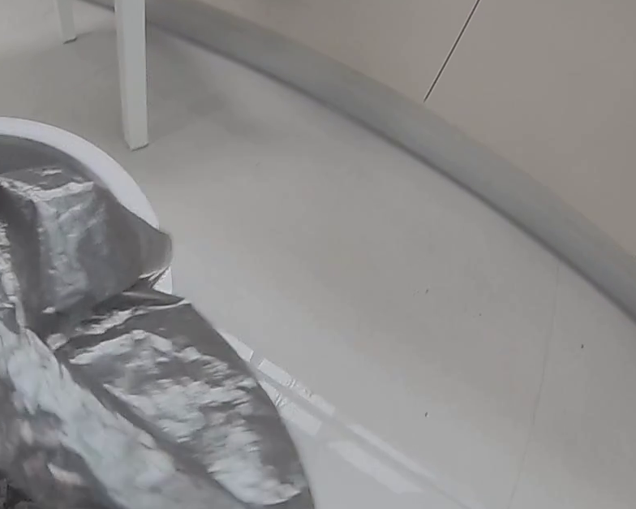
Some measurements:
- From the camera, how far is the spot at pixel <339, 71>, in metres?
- 0.647 m
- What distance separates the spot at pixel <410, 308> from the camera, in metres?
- 0.514 m
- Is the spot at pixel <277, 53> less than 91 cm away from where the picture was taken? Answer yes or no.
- yes
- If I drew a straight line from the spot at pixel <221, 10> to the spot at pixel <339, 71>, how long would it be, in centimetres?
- 21.9 cm
